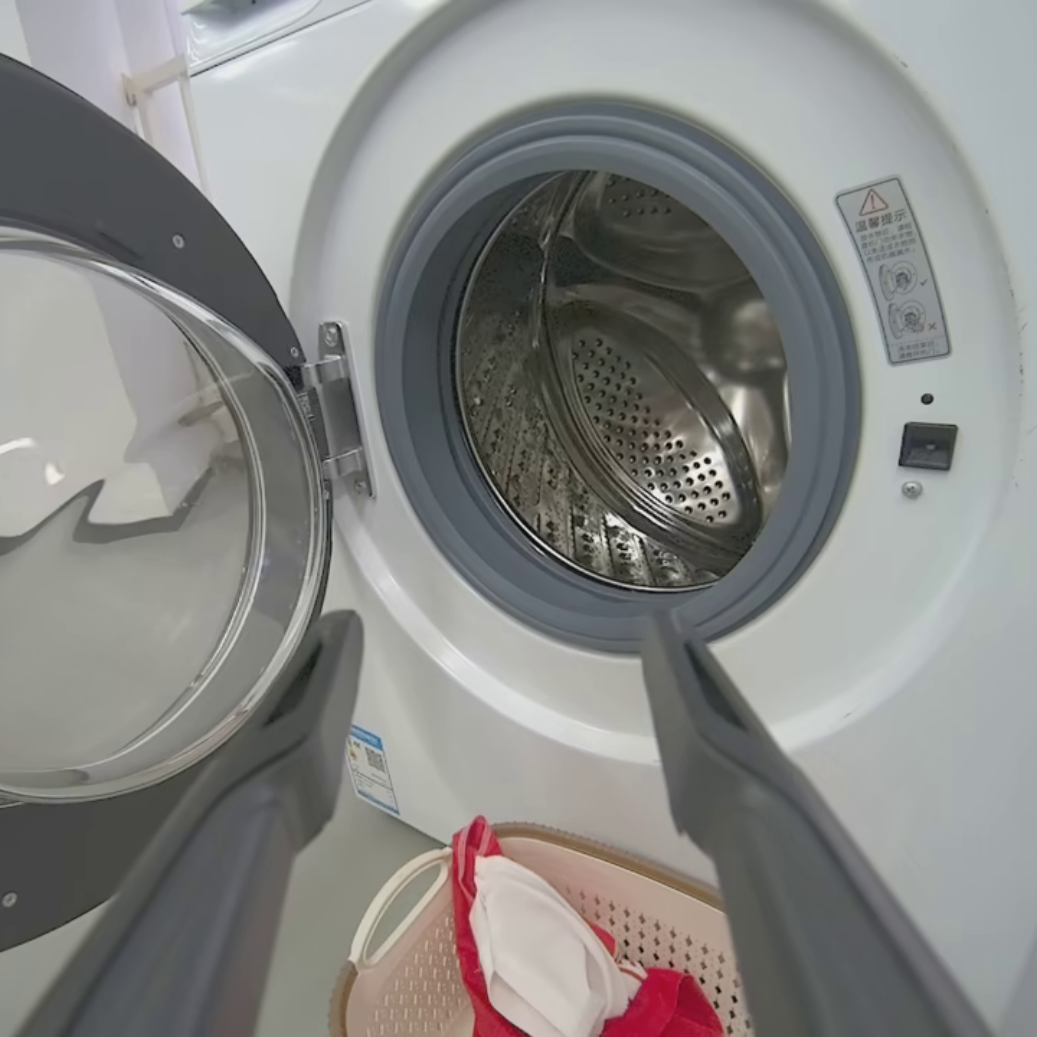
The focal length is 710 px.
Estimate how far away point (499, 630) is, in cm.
55.1
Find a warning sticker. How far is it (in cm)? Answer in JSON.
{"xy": [895, 271], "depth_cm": 30.5}
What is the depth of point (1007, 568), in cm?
30.4
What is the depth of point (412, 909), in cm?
50.2
